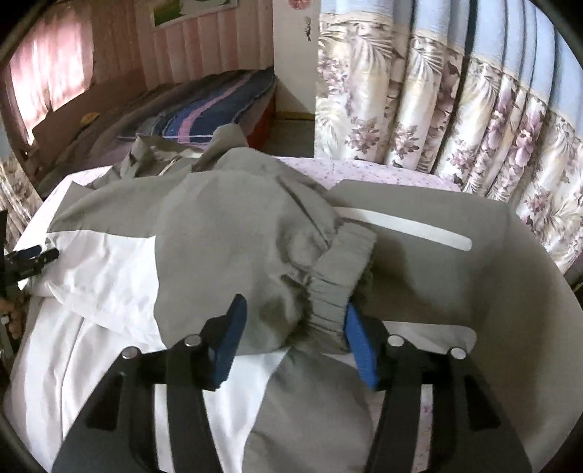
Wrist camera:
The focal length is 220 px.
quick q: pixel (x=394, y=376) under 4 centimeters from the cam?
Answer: no
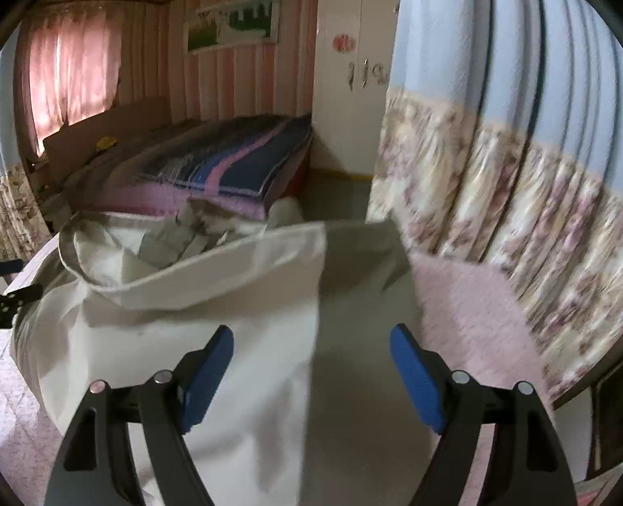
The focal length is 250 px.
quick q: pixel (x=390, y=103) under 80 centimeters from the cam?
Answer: yes
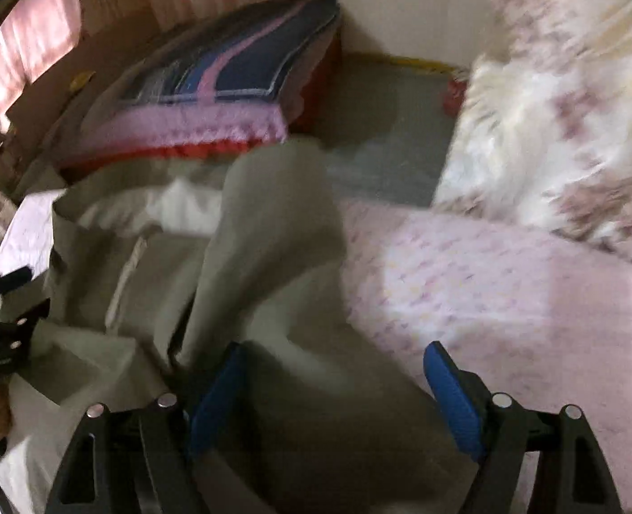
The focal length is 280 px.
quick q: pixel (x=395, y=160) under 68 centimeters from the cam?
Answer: no
